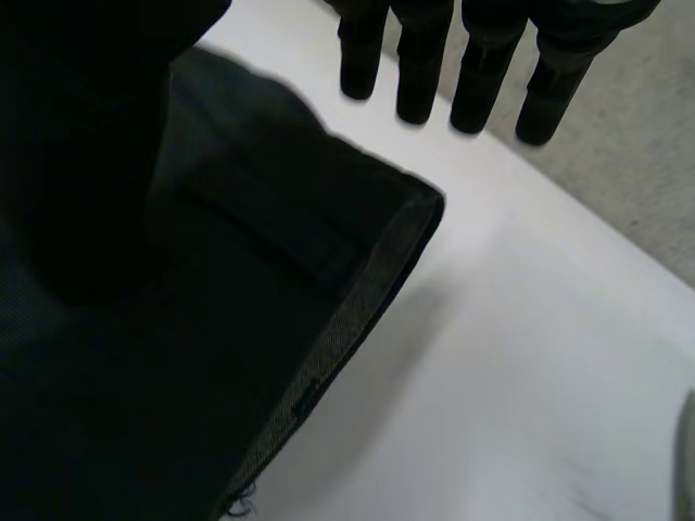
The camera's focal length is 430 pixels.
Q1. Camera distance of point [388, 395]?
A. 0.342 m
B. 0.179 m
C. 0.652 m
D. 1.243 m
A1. B

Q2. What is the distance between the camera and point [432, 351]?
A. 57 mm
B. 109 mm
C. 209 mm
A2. C

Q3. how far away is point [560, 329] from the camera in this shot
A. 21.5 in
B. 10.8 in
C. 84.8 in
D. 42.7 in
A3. B

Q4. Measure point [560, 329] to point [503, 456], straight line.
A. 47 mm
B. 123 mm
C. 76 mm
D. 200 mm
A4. B

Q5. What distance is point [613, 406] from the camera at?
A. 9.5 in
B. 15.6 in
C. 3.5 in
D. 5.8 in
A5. A

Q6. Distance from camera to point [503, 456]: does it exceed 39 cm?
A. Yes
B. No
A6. B

